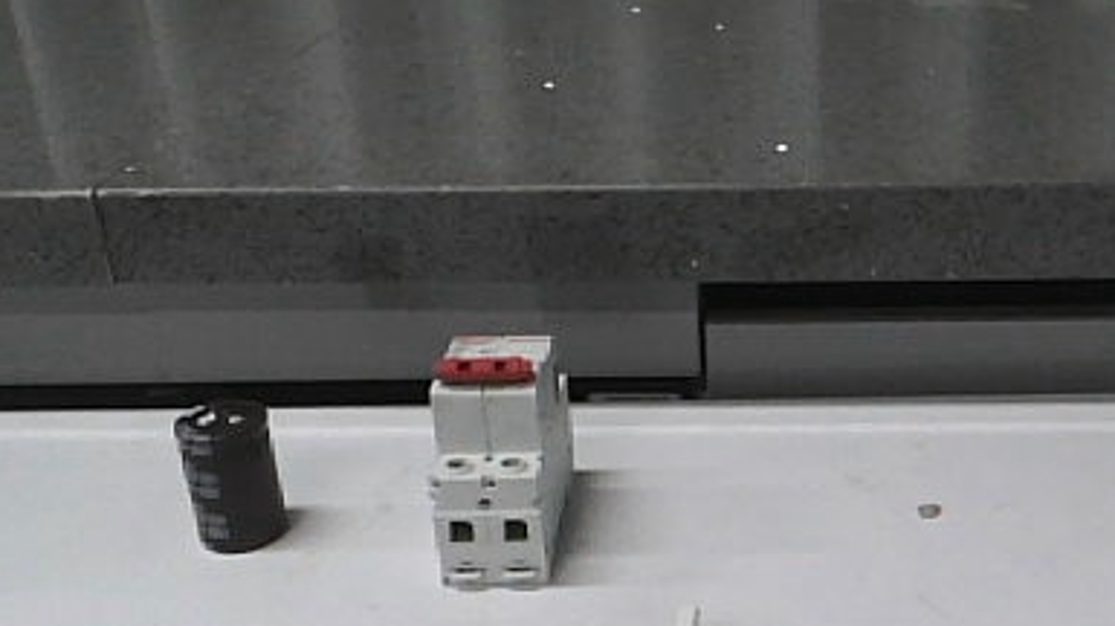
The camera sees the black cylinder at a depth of 481 mm.
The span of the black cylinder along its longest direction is 53 mm.
